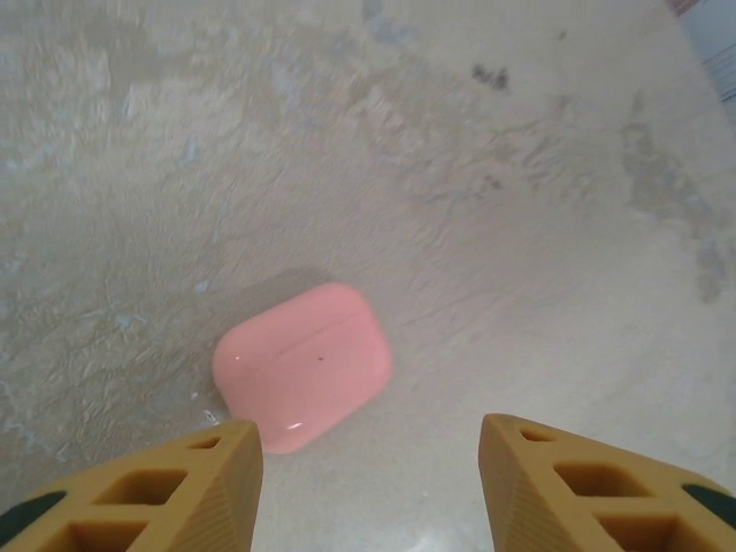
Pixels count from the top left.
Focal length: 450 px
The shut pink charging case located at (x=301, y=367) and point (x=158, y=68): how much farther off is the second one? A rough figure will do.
1 inch.
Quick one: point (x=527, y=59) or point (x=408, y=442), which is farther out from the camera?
Point (x=527, y=59).
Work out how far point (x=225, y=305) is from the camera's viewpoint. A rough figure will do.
6 inches.
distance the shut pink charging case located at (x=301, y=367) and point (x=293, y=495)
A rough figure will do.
2 inches.
